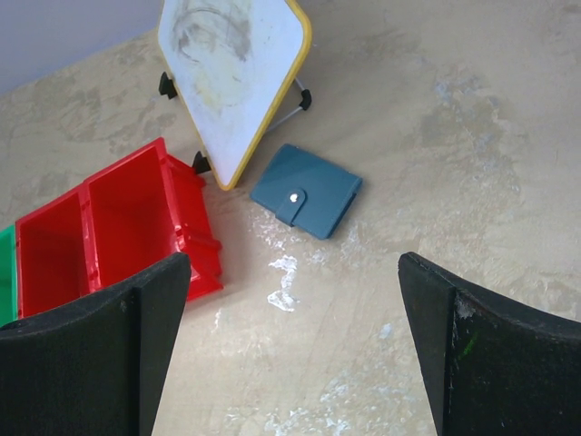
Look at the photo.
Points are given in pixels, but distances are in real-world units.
1. What is the distance between the point at (182,395) and the point at (565,210), measured point to point? A rough figure will do. Answer in a sentence.
Measured in 3D, the distance from the point at (182,395) to the point at (565,210) is 17 inches.
2. Compared with the point at (25,388), is the point at (142,277) closer to the camera? (Y/N)
N
3. How far away does the point at (331,47) sit from the point where this was shot? A rough figure will do. Answer in a sentence.
The distance from the camera to the point at (331,47) is 17 inches.
4. How far does the camera sit from the point at (59,178)? A rough figure will do. Answer in a sentence.
The distance from the camera to the point at (59,178) is 22 inches.
5. Estimate the true distance between the point at (331,47) and the point at (59,178). A rough figure will do. Answer in a sentence.
The vector from the point at (331,47) to the point at (59,178) has a length of 19 inches.
6. What depth does the camera see the point at (382,288) at? A rough figure will do. Answer in a sentence.
The distance between the lens and the point at (382,288) is 14 inches.
7. What is the depth value of the point at (182,395)? A rough figure will do. Answer in a sentence.
Measured from the camera, the point at (182,395) is 16 inches away.
8. What's the distance to the point at (565,210) from the camera position? A rough figure will do. Answer in a sentence.
Measured from the camera, the point at (565,210) is 12 inches away.
